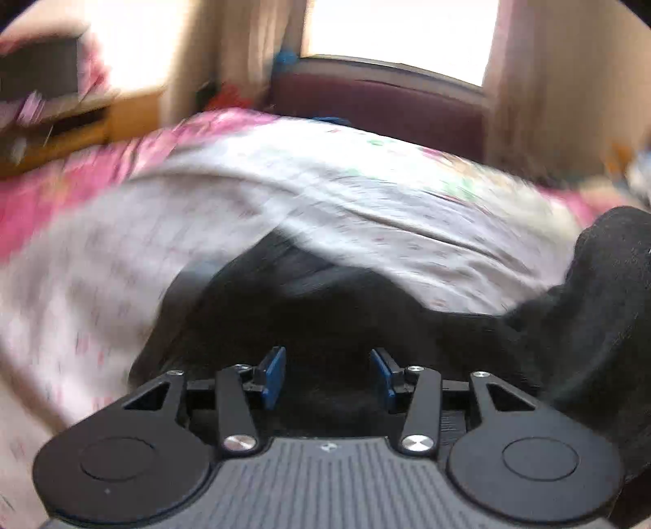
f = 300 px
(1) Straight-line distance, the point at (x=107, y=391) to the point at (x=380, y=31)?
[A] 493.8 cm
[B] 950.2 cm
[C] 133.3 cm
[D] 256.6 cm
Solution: D
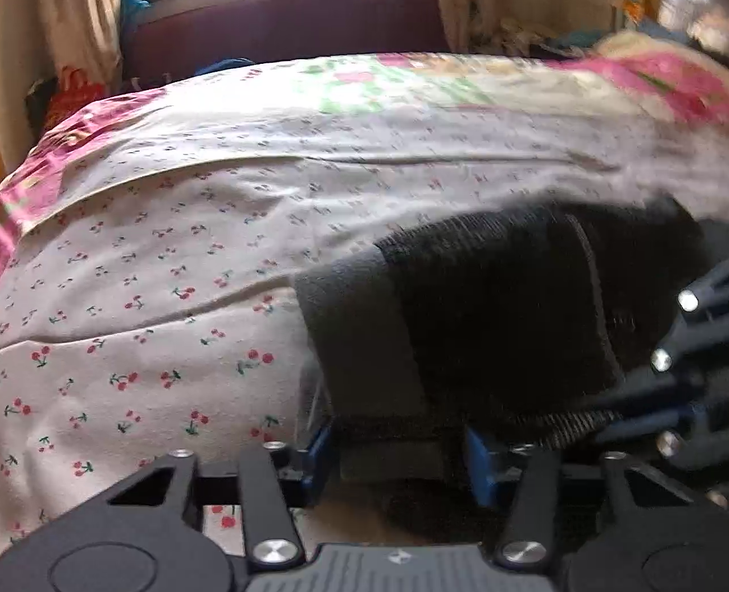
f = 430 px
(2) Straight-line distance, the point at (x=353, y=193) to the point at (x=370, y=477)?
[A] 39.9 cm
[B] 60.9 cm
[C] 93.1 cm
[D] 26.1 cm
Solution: D
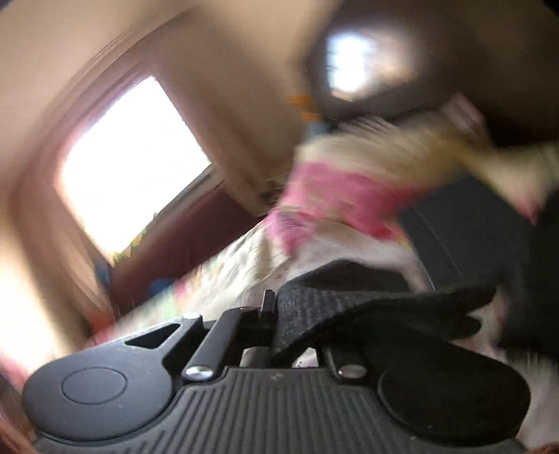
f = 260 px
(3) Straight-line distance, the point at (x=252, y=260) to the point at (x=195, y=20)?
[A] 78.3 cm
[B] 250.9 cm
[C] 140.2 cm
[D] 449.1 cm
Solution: B
